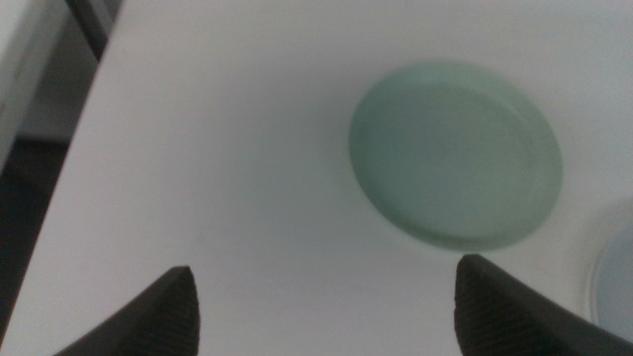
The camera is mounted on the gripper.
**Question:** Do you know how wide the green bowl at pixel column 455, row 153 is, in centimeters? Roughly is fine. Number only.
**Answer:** 19

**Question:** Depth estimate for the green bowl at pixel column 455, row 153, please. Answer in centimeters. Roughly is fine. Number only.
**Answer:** 40

